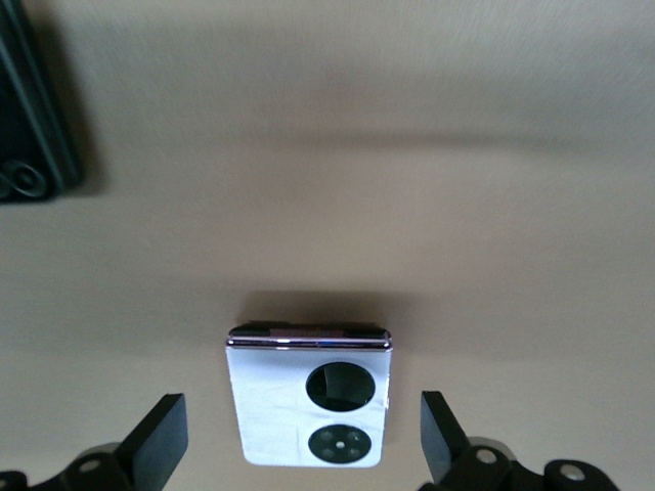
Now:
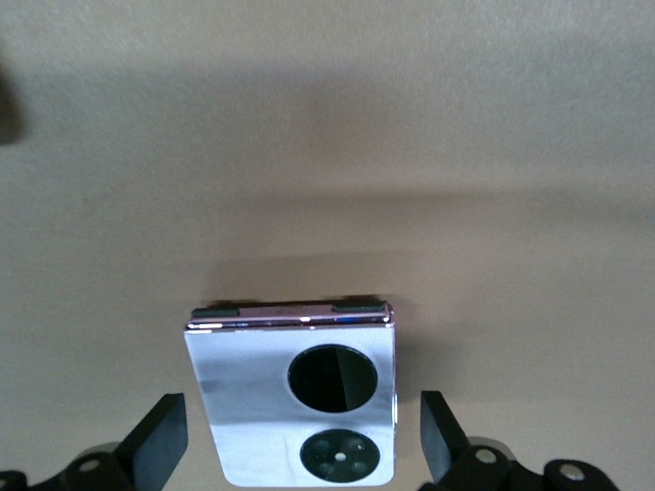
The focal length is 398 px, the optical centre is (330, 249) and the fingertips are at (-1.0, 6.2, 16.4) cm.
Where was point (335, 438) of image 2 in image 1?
[337, 431]
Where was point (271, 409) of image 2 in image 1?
[289, 407]
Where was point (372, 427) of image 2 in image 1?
[367, 423]
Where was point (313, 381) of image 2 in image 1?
[325, 388]
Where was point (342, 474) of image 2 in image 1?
[340, 457]
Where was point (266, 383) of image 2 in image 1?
[288, 388]
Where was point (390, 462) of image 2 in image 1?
[378, 450]
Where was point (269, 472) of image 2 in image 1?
[282, 454]
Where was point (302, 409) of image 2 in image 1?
[314, 409]
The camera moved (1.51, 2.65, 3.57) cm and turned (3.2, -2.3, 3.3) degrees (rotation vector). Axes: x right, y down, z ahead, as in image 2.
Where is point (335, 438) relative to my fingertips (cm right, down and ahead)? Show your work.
Match in image 1: (337, 431)
Lens distortion: small
Without the rotation = (337, 431) rotated by (-3.2, 2.3, -3.3) degrees = (365, 458)
Disparity in x = 365 − 335 = 30 px
Pixels from centre = 365 − 330 = 35 px
Depth = (focal length × move right − pixels from centre × move ahead) ÷ disparity = (398 × 1.51 − 35 × 3.57) ÷ 30 = (600.98 − 124.95) ÷ 30 = 476.03 ÷ 30 = 15.9 cm
Right of the camera = (x − centre x) × depth ÷ focal length = (335 − 330) × 15.9 ÷ 398 = 0.2 cm
Down from the camera = (y − centre y) × depth ÷ focal length = (438 − 249) × 15.9 ÷ 398 = 7.6 cm
Offset = (right, down, depth) − fingertips = (0.2, 7.6, 15.9) − (-1.0, 6.2, 16.4) = (1.2, 1.4, -0.5) cm
Between the fingers? maybe
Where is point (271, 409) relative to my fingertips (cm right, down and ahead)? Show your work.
Match in image 1: (289, 407)
Lens distortion: small
Without the rotation = (289, 407) rotated by (-3.2, 2.3, -3.3) degrees = (314, 435)
Disparity in x = 314 − 271 = 43 px
Pixels from centre = 314 − 330 = -16 px
Depth = (focal length × move right − pixels from centre × move ahead) ÷ disparity = (398 × 1.51 − (-16) × 3.57) ÷ 43 = (600.98 − (-57.12)) ÷ 43 = 658.1 ÷ 43 = 15.3 cm
Right of the camera = (x − centre x) × depth ÷ focal length = (271 − 330) × 15.3 ÷ 398 = -2.3 cm
Down from the camera = (y − centre y) × depth ÷ focal length = (409 − 249) × 15.3 ÷ 398 = 6.2 cm
Offset = (right, down, depth) − fingertips = (-2.3, 6.2, 15.3) − (-1.0, 6.2, 16.4) = (-1.3, 0.0, -1.1) cm
Between the fingers? yes
